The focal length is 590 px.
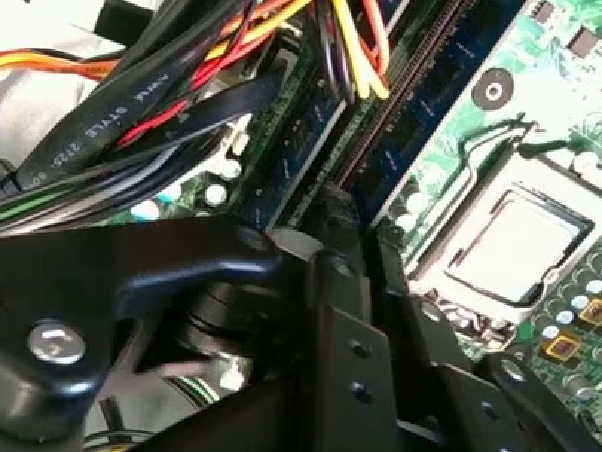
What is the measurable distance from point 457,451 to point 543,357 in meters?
0.157

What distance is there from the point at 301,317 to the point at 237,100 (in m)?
0.044

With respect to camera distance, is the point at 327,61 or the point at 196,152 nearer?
the point at 327,61

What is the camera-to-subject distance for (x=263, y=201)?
16.1 centimetres

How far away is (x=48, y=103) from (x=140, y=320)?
0.109m

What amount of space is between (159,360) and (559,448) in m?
0.071

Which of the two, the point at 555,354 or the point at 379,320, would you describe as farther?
the point at 555,354

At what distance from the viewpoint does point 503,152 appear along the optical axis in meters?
0.177

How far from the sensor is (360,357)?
90mm

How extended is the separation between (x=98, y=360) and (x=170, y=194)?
9.9cm

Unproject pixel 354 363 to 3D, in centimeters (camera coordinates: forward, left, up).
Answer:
(8.7, -0.8, -2.1)

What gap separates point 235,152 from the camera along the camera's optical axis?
5.83 inches

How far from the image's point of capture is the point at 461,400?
0.293 feet

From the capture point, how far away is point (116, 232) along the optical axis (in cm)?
9.6

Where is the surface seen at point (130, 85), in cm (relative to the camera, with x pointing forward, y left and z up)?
(9.8, 2.8, 2.3)

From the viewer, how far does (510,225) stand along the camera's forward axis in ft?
0.605

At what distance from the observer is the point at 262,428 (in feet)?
0.251

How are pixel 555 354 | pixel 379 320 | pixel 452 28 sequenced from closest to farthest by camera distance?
pixel 379 320 < pixel 452 28 < pixel 555 354

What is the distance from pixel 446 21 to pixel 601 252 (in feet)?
0.322

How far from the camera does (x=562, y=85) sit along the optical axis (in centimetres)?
16.9

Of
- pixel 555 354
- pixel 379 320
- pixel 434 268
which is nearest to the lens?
pixel 379 320

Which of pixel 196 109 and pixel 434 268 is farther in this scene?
pixel 434 268

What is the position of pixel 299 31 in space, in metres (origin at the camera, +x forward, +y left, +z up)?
(0.146, 0.000, 0.046)
